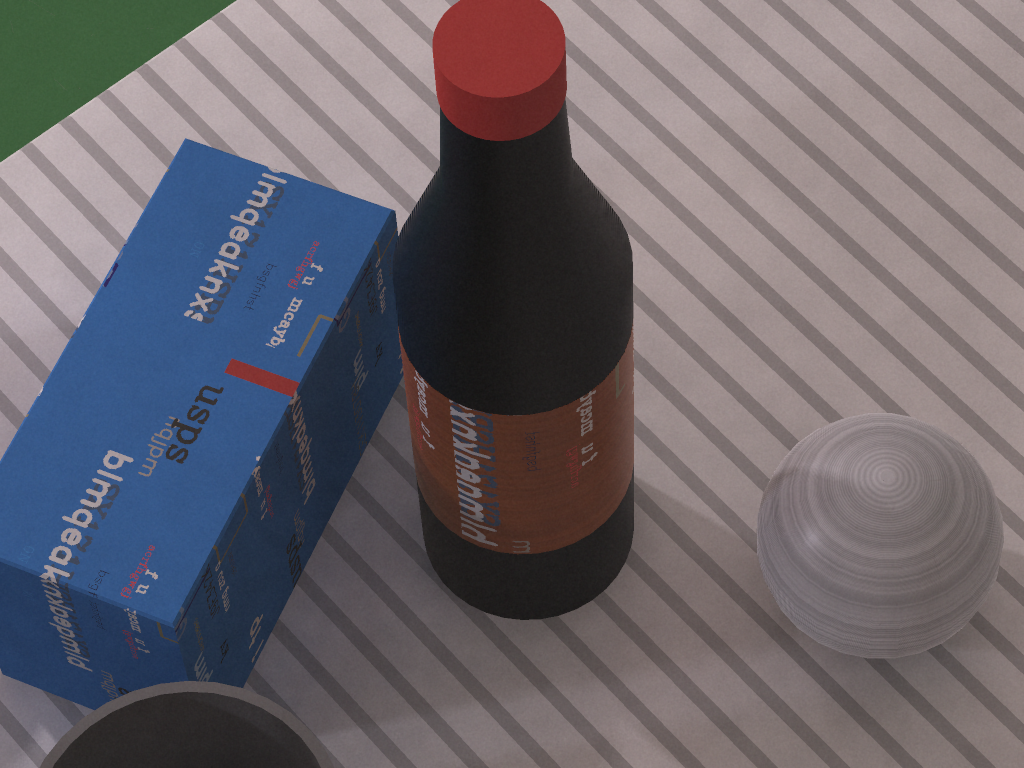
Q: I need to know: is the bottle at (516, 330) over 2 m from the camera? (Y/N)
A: N
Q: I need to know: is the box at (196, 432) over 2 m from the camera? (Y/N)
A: N
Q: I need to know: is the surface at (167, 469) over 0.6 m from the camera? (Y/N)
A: Y
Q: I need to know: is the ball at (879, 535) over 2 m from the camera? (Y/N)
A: N
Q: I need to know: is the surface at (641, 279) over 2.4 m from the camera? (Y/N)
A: N
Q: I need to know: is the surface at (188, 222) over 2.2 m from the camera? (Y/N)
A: N
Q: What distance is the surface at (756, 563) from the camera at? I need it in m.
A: The depth is 0.944 m.
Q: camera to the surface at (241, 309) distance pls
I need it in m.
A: 0.898 m from the camera.
